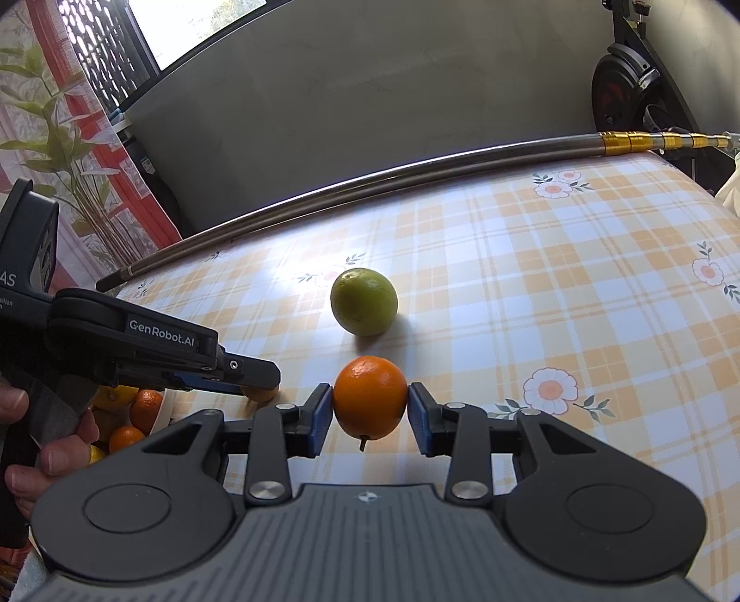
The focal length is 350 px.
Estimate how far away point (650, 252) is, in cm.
19.8
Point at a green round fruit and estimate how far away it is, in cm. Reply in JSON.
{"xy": [363, 297], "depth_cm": 22.2}
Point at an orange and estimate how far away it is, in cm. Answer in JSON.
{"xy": [371, 389], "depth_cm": 12.6}
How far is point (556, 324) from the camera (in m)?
0.194
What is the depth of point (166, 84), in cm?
114.1
